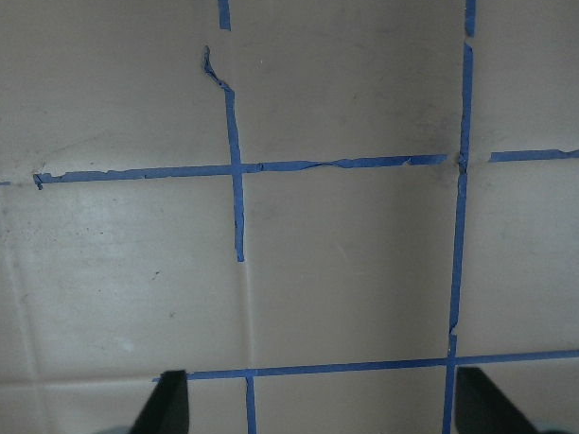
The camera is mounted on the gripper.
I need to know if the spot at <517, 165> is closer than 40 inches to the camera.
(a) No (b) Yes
(b) Yes
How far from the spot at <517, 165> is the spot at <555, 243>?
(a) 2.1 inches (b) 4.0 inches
(b) 4.0 inches
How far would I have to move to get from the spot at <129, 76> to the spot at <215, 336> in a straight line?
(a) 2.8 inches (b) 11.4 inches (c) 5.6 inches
(b) 11.4 inches
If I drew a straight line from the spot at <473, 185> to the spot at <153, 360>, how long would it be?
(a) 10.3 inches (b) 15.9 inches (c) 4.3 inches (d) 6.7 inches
(b) 15.9 inches
